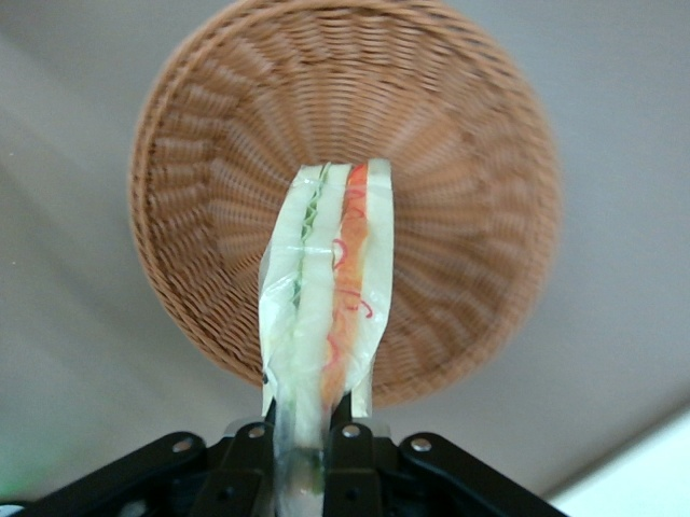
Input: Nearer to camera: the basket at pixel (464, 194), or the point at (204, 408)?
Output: basket at pixel (464, 194)
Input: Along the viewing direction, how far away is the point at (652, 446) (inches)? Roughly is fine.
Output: 14
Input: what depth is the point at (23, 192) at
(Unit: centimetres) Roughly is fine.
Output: 38
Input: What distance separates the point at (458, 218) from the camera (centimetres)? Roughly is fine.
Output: 31
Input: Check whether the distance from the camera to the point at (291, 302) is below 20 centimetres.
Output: Yes.
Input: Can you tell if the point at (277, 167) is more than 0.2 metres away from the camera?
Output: Yes.
